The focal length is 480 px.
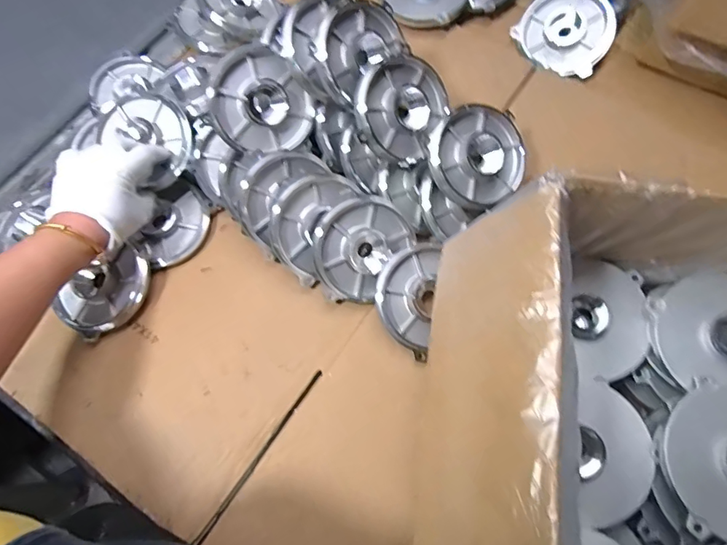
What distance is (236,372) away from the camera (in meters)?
0.51

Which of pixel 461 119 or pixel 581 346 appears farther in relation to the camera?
pixel 461 119

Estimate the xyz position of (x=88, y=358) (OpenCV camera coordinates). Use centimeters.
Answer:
(-29.6, 9.3, 51.1)

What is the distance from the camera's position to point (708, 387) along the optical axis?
1.281ft

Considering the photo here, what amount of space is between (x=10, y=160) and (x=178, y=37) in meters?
0.28

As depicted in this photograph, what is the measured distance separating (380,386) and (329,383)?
0.173 ft

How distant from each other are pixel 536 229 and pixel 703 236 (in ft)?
0.49

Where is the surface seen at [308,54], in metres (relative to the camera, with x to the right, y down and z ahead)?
(-0.056, -0.218, 0.484)

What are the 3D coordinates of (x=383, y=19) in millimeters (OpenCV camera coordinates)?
(21, -267, 511)

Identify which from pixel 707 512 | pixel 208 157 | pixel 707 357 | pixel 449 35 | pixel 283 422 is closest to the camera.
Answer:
pixel 707 512

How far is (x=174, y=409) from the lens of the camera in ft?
1.63

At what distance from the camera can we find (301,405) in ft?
1.63

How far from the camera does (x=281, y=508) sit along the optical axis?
466mm

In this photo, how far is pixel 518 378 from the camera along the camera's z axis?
1.011 ft

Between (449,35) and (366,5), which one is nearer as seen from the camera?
(366,5)

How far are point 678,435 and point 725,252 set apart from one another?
0.483 ft

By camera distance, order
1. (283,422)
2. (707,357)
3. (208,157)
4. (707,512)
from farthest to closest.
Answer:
(208,157) → (283,422) → (707,357) → (707,512)

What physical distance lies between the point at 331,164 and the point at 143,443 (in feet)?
1.19

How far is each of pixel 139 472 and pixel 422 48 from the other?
2.024ft

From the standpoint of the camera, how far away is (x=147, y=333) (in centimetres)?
52.2

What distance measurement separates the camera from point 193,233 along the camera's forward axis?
1.821 ft

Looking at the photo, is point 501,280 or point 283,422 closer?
point 501,280

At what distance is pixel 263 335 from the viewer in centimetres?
52.6
